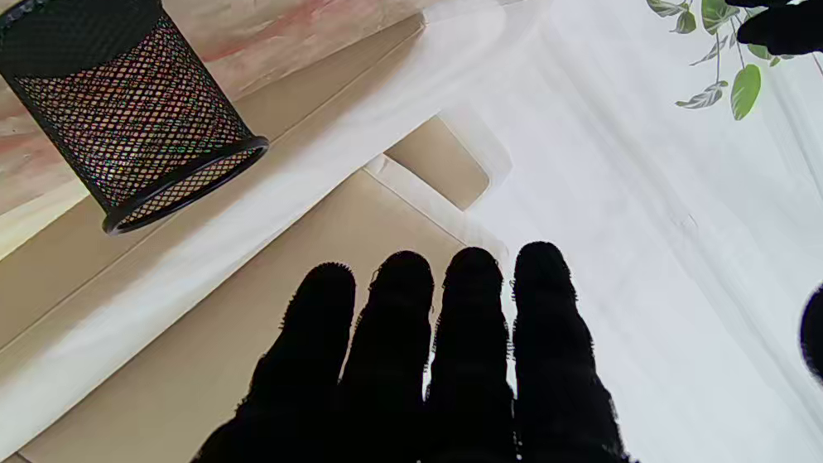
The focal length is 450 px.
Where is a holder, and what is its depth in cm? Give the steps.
Position in the image: (118, 103)
Opposite edges: (51, 142), (190, 45)
Size in pixels = sqrt((190 - 51)**2 + (142 - 45)**2) = 169 px
Actual size ~ 8.0 cm
Depth = focal length * actual size / size in pixels = 450 * 8.0 / 169 = 21.3 cm
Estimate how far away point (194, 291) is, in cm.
41.1
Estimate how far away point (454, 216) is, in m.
0.578
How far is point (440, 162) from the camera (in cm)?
58.9
